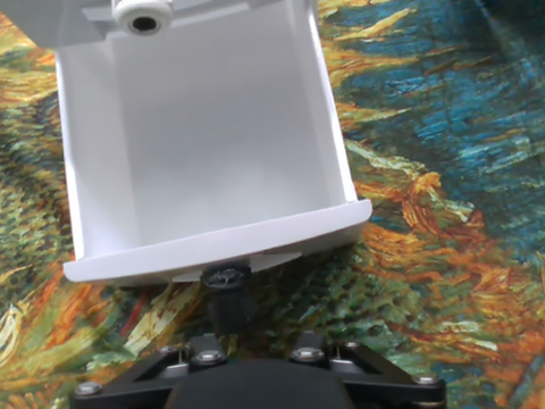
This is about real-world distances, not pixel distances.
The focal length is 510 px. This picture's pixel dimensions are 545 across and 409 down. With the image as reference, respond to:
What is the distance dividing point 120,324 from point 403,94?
260mm

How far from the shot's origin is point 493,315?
1.100ft

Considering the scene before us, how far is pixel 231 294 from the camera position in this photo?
28.0cm

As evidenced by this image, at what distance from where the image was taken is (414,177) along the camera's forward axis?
362 millimetres

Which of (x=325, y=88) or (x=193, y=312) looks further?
(x=193, y=312)

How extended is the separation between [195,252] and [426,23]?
254 mm

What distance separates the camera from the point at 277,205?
14.28 inches

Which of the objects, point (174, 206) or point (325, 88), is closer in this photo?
point (325, 88)

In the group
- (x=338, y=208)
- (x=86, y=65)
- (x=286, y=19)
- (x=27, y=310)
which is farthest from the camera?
(x=286, y=19)

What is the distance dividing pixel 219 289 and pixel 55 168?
0.185 meters

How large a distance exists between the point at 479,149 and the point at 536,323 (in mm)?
120

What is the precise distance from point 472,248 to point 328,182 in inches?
4.15

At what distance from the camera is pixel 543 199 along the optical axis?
13.75 inches

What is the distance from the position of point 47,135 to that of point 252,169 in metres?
0.164

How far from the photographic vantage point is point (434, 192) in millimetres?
358

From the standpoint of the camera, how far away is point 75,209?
28.5 centimetres

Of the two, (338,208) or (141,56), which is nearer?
(338,208)

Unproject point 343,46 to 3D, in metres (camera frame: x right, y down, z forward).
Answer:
(0.054, -0.121, 0.392)

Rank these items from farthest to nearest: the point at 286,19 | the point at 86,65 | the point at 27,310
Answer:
the point at 286,19
the point at 27,310
the point at 86,65

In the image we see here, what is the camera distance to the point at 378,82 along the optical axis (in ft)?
1.253

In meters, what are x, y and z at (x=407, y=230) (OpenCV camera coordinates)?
(0.092, 0.018, 0.354)

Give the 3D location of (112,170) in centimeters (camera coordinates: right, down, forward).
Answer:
(-10.8, -2.3, 34.8)

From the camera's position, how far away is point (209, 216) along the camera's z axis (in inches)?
14.39
